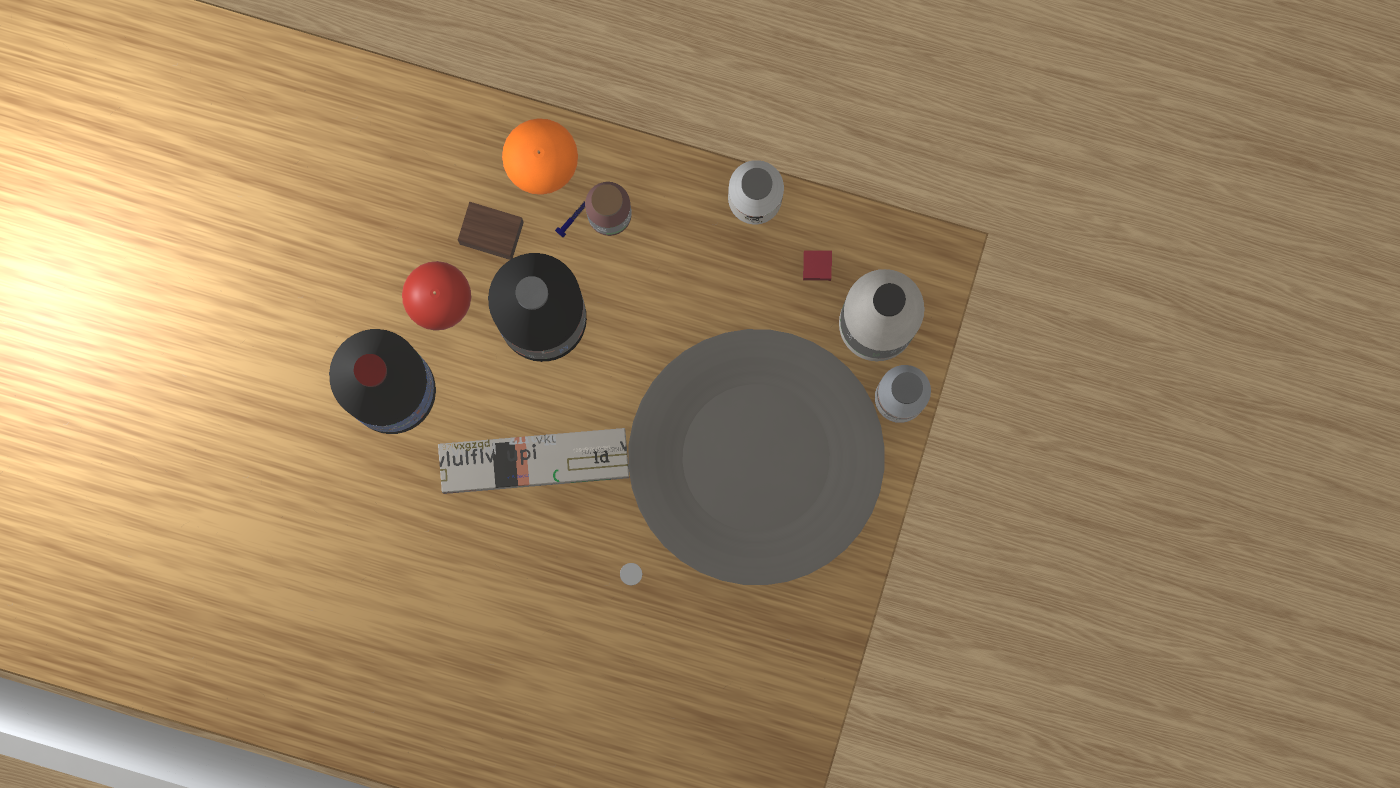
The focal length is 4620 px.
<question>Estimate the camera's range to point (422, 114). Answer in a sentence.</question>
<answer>In camera coordinates, point (422, 114) has a depth of 4.62 m.</answer>
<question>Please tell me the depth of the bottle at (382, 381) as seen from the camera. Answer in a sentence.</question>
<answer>Measured from the camera, the bottle at (382, 381) is 4.30 m away.</answer>
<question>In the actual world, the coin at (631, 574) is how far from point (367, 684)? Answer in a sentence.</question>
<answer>The distance of the coin at (631, 574) from point (367, 684) is about 0.28 m.</answer>
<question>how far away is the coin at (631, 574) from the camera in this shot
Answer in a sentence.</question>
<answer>In camera coordinates, the coin at (631, 574) has a depth of 4.59 m.</answer>
